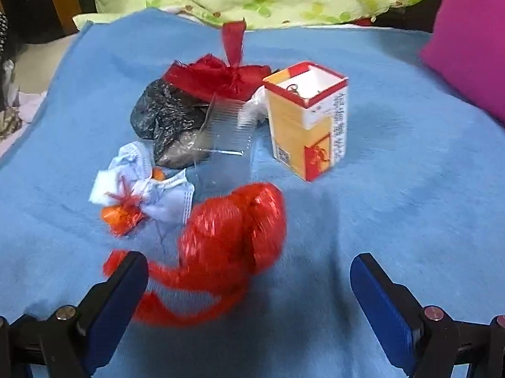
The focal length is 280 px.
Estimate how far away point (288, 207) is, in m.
0.22
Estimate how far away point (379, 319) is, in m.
0.08
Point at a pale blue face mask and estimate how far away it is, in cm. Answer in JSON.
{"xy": [167, 200], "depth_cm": 20.9}
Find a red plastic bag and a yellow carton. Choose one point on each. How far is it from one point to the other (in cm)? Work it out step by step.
Red plastic bag: pixel (233, 235), depth ≈ 16.1 cm
Yellow carton: pixel (306, 95), depth ≈ 18.0 cm
Gap in the image plane ≈ 10.1 cm
Depth gap = 18.0 − 16.1 = 1.9 cm
Total distance = √(gap in the image plane² + depth gap²) = √(10.1² + 1.9²) = 10.3 cm
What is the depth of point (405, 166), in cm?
22.1
